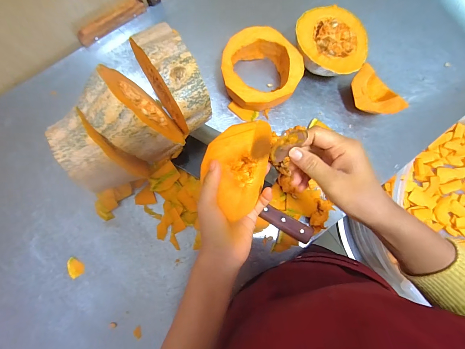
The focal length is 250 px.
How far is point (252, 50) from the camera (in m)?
0.480
